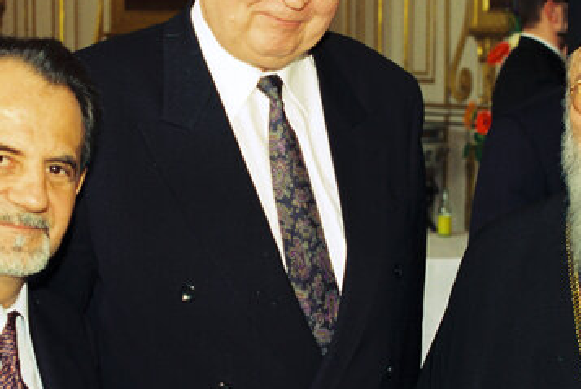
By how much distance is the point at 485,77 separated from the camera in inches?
406

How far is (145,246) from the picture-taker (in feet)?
7.50

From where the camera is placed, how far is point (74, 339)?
2.15 metres

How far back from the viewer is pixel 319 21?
91.4 inches

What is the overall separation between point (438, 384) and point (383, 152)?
46 cm

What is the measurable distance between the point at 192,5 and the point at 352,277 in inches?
24.6

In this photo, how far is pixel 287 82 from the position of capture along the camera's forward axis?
248 centimetres

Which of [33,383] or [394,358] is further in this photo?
[394,358]

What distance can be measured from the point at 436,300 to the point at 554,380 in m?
2.69

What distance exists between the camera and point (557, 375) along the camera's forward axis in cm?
228

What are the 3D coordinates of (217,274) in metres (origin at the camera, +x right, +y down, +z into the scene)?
(-0.13, 0.14, 2.27)

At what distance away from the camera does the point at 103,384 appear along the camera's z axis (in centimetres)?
230

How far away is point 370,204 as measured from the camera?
95.6 inches

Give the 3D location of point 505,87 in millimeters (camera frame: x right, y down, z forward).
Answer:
(807, -404, 4847)

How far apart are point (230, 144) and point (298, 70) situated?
27 cm

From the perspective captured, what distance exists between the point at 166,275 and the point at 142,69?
1.34 feet

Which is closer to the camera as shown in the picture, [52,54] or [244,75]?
[52,54]

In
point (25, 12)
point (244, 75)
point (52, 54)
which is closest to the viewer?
point (52, 54)

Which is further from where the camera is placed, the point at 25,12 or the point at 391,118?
the point at 25,12

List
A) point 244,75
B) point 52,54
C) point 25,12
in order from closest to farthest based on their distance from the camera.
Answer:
point 52,54
point 244,75
point 25,12

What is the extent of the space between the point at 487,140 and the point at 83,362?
1646 millimetres

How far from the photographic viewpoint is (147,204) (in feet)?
7.58

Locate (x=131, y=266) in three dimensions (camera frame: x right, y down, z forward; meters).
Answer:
(-0.28, 0.13, 2.28)
